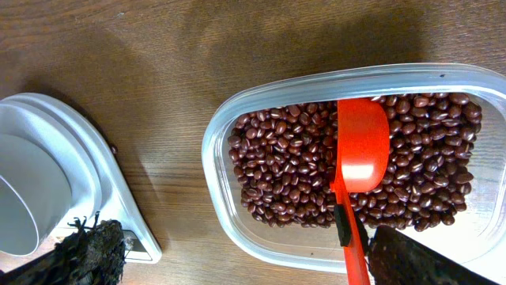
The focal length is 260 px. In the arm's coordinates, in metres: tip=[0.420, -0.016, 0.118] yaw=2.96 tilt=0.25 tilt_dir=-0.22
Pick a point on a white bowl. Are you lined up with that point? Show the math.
White bowl: at (35, 194)
Where the gripper would land: (281, 150)
Offset right in the image ≈ -0.200 m
Offset up in the image ≈ -0.056 m
Image right, in the arm's axes = (cos(yaw), sin(yaw)) = (cos(2.96), sin(2.96)) = (-0.984, 0.181)
Image up, in the arm's axes = (-sin(yaw), cos(yaw)) = (-0.181, -0.984)
Move = offset right · image right + offset up · image up = -0.200 · (-0.984, 0.181) + (-0.056) · (-0.181, -0.984) = (0.207, 0.019) m
Target = tip + move = (0.420, -0.016) + (0.207, 0.019) = (0.627, 0.003) m
Length of the move = √(0.207² + 0.019²) = 0.208 m
Lined up (within 0.02 m)? 0.208 ≥ 0.02, so no
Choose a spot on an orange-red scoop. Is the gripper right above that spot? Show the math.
Orange-red scoop: at (362, 123)
Where the gripper would land: (281, 150)
Offset right in the image ≈ 0.043 m
Offset up in the image ≈ 0.026 m
Image right, in the arm's axes = (cos(yaw), sin(yaw)) = (cos(2.96), sin(2.96)) = (-0.984, 0.181)
Image up, in the arm's axes = (-sin(yaw), cos(yaw)) = (-0.181, -0.984)
Move = offset right · image right + offset up · image up = 0.043 · (-0.984, 0.181) + 0.026 · (-0.181, -0.984) = (-0.047, -0.018) m
Target = tip + move = (0.420, -0.016) + (-0.047, -0.018) = (0.373, -0.034) m
Length of the move = √((-0.047)² + (-0.018)²) = 0.050 m
Lined up (within 0.02 m)? 0.050 ≥ 0.02, so no
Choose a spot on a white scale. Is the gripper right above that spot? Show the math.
White scale: at (39, 119)
Where the gripper would land: (281, 150)
Offset right in the image ≈ -0.218 m
Offset up in the image ≈ -0.003 m
Image right, in the arm's axes = (cos(yaw), sin(yaw)) = (cos(2.96), sin(2.96)) = (-0.984, 0.181)
Image up, in the arm's axes = (-sin(yaw), cos(yaw)) = (-0.181, -0.984)
Move = offset right · image right + offset up · image up = -0.218 · (-0.984, 0.181) + (-0.003) · (-0.181, -0.984) = (0.215, -0.037) m
Target = tip + move = (0.420, -0.016) + (0.215, -0.037) = (0.635, -0.053) m
Length of the move = √(0.215² + (-0.037)²) = 0.218 m
Lined up (within 0.02 m)? 0.218 ≥ 0.02, so no
